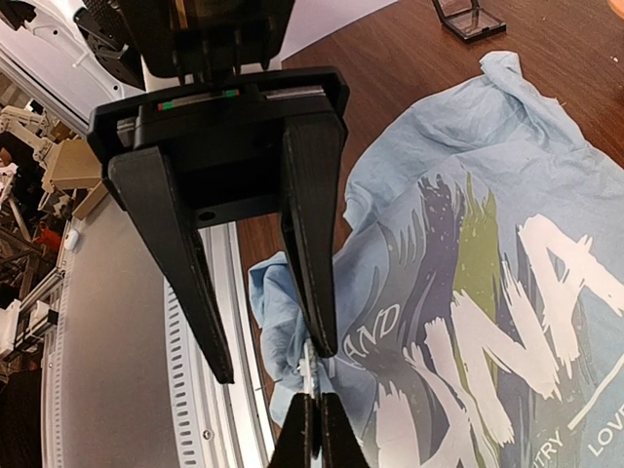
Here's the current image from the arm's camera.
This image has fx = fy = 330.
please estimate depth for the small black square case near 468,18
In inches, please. approximately 14.9 inches
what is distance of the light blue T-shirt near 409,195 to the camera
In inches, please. approximately 11.4 inches
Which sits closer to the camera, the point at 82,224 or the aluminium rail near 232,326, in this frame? the aluminium rail near 232,326
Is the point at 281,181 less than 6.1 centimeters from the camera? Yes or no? no
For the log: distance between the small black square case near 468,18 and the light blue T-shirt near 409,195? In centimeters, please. approximately 32.4 centimeters
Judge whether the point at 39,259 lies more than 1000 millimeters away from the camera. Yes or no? yes
